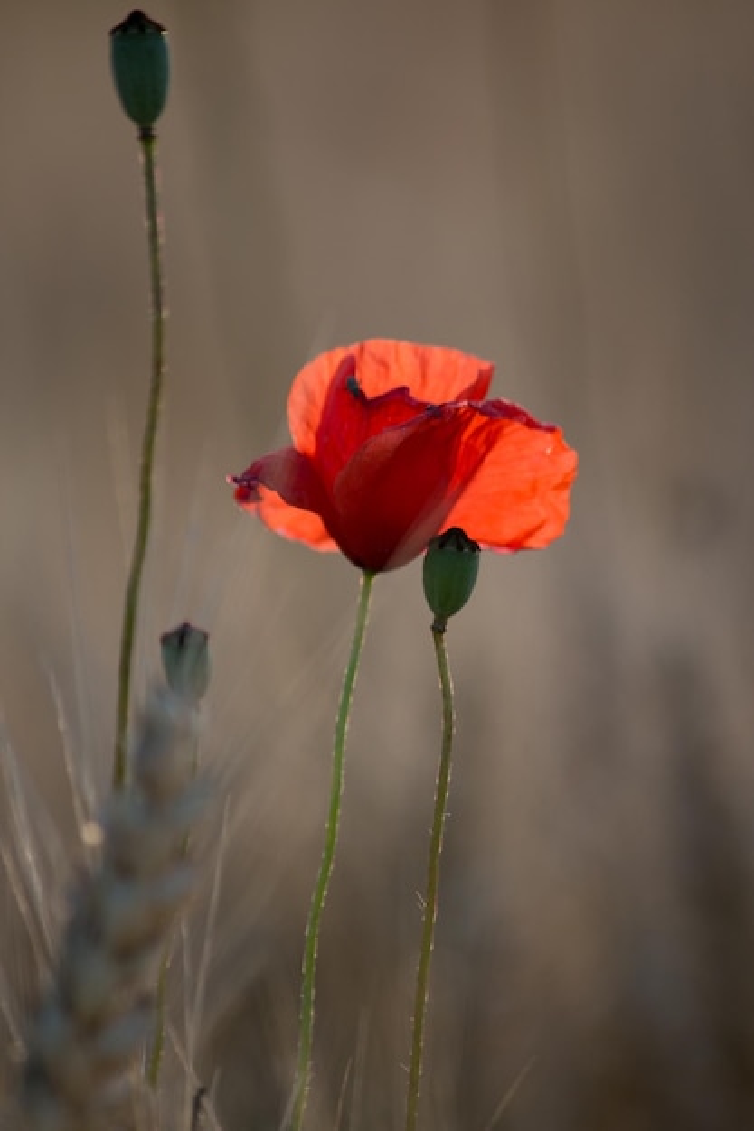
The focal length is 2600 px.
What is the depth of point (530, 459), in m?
0.422
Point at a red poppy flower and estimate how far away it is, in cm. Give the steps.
Position in the image: (409, 459)
Edges: (232, 477), (575, 467)
Span in pixels = sqrt((575 - 232)**2 + (477 - 467)**2) = 343 px
Actual span ~ 5.6 cm
Depth = focal length * actual span / span in pixels = 2600 * 5.6 / 343 = 42.4 cm
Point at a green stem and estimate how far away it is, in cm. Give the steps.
Position in the image: (145, 454)
Edges: (123, 785), (150, 129)
Span in pixels = sqrt((150 - 123)**2 + (785 - 129)**2) = 657 px
Actual span ~ 9.4 cm
Depth = focal length * actual span / span in pixels = 2600 * 9.4 / 657 = 37.2 cm
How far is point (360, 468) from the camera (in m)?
0.411
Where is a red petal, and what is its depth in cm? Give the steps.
Position in the image: (382, 378)
Edges: (288, 398), (489, 362)
Span in pixels = sqrt((489 - 288)**2 + (398 - 362)**2) = 204 px
Actual span ~ 3.4 cm
Depth = focal length * actual span / span in pixels = 2600 * 3.4 / 204 = 43.3 cm
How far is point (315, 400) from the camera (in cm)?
42.5
